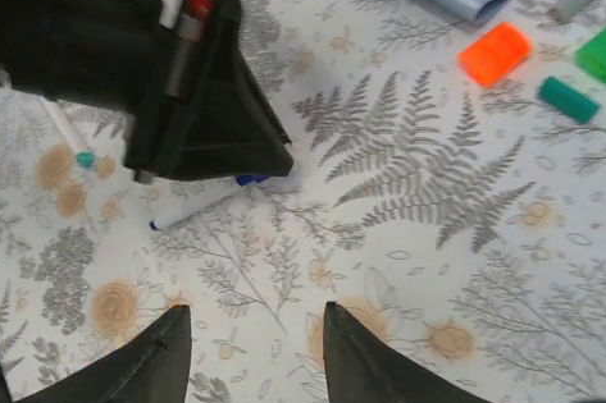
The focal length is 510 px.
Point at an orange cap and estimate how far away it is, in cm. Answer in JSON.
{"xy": [505, 47], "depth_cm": 28.3}
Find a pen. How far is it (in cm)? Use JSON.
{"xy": [194, 205], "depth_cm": 35.4}
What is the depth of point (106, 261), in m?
0.374
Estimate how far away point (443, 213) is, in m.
0.284
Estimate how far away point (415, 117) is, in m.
0.306
